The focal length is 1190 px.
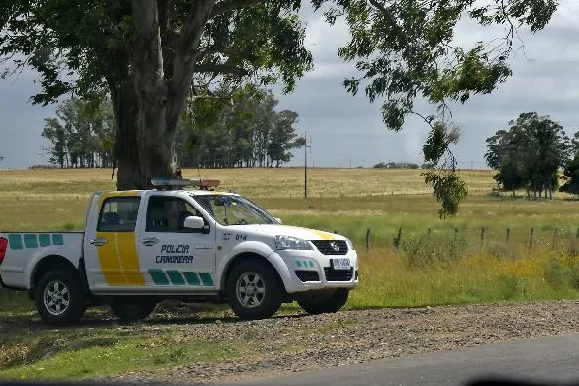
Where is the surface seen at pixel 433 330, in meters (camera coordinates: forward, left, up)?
(13.33, -1.61, -1.54)

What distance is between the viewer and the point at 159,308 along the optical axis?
58.4 feet

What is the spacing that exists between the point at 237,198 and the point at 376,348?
4917 millimetres

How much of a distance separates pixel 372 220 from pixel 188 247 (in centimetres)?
4791

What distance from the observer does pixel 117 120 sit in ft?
67.2

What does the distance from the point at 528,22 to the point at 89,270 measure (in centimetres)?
874

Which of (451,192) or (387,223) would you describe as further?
(387,223)

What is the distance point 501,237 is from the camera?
47.6 meters

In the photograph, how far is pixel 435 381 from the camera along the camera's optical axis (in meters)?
9.93

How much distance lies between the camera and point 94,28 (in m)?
17.7

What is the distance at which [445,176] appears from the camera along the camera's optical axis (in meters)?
20.1

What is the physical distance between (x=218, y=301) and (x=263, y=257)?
94 cm

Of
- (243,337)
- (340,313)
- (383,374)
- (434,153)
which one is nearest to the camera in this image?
(383,374)

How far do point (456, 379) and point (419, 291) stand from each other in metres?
8.79

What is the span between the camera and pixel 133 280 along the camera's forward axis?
51.3 ft

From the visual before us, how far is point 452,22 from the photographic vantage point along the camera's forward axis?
20.4 metres

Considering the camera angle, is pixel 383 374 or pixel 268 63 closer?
pixel 383 374

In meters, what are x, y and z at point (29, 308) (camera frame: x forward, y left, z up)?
(18.27, 3.97, -1.77)

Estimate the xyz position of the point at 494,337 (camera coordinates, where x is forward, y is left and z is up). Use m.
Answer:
(12.86, -2.22, -1.57)

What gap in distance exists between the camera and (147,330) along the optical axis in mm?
14341

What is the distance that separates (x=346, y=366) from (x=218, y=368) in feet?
3.86

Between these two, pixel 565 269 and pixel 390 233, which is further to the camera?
pixel 390 233

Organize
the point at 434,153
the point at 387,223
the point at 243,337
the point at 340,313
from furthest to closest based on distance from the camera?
the point at 387,223 > the point at 434,153 > the point at 340,313 > the point at 243,337
